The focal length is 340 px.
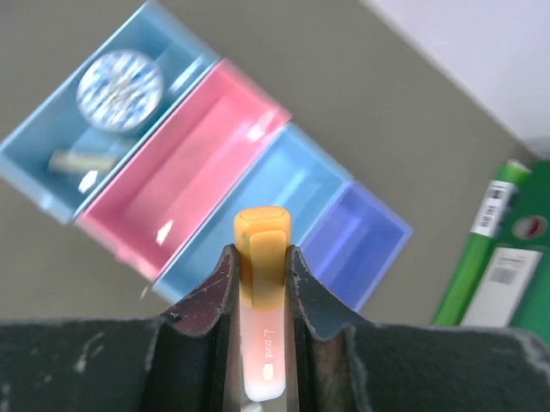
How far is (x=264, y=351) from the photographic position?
0.161m

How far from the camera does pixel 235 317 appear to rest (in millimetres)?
75

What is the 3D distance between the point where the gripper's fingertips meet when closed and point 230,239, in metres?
0.193

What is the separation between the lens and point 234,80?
28.0cm

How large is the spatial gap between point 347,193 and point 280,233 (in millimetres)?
203

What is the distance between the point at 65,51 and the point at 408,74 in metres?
0.365

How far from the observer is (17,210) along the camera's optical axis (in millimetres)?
306

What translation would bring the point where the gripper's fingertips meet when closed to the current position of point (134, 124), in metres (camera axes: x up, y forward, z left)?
(0.084, 0.107, 0.104)

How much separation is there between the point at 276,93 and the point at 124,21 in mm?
167

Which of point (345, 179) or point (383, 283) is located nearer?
point (345, 179)

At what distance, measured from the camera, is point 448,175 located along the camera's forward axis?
394 millimetres

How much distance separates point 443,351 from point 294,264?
0.085 metres

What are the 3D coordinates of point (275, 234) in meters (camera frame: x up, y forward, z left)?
(-0.010, 0.131, 0.000)

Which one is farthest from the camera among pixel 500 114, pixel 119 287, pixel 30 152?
pixel 500 114

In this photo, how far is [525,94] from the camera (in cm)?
36.3

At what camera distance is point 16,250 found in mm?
304

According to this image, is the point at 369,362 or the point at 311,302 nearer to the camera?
the point at 369,362

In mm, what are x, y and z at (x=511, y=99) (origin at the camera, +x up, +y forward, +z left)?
(125, 377, -269)

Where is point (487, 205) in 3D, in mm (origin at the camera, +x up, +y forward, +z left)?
(4, 397, -253)

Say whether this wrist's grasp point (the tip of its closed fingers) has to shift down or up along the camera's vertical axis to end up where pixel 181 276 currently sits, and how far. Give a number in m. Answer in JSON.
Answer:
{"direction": "down", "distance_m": 0.044}

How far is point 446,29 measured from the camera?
358mm

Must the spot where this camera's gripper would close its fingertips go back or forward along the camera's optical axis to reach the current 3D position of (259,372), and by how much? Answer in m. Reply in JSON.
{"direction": "forward", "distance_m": 0.019}

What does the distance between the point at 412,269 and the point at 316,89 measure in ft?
0.747

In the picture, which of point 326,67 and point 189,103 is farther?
point 326,67

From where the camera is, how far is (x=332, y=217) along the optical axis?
361 millimetres

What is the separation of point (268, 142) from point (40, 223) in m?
0.225

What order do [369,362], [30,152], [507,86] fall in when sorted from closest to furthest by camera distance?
[369,362] < [30,152] < [507,86]
